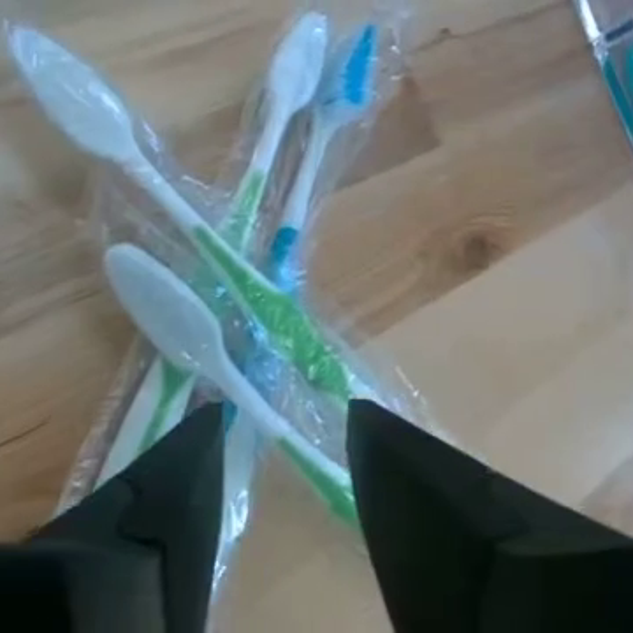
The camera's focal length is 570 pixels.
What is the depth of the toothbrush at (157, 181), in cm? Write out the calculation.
Actual span ~ 12.0 cm
Edges: (12, 33), (350, 378)
Apparent span = sqrt((350 - 12)**2 + (378 - 33)**2) = 483 px
Distance = focal length * actual span / apparent span = 570 * 12.0 / 483 = 14.2 cm
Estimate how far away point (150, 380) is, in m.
0.135
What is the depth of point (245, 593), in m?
0.145
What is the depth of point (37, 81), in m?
0.136
